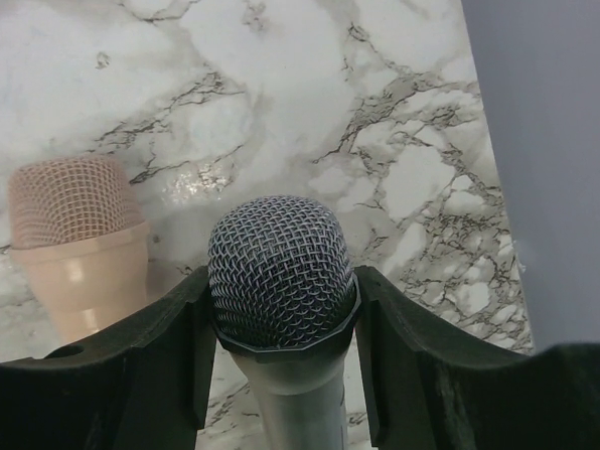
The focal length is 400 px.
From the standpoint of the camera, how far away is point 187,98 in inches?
7.63

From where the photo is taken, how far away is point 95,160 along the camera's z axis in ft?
0.478

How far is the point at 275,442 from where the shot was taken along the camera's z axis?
0.149 meters

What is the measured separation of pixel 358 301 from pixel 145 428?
69 mm

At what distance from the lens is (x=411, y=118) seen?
0.245 meters

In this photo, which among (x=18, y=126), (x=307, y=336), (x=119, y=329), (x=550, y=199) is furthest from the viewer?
(x=550, y=199)

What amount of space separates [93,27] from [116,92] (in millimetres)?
29

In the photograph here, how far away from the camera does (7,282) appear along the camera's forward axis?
0.169m

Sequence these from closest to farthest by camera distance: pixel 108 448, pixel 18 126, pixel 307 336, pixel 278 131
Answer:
pixel 108 448
pixel 307 336
pixel 18 126
pixel 278 131

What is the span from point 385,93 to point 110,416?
0.221 metres

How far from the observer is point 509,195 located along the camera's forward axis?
298 mm

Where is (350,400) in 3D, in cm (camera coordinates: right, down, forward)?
(3.1, 10.7, 24.0)

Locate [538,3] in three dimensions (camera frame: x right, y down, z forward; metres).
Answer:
(0.152, -0.142, 0.248)

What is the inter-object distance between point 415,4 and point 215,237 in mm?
213

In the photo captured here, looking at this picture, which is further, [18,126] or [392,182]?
[392,182]

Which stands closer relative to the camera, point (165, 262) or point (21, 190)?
point (21, 190)

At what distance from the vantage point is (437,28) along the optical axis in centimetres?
25.0

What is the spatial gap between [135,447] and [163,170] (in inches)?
5.54

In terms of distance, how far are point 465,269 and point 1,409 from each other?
26.9 cm

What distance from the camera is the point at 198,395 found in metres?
0.113

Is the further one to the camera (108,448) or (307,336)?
(307,336)

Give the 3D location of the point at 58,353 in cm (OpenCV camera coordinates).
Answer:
(-4.4, 2.4, 7.3)

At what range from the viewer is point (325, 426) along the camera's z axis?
0.469ft
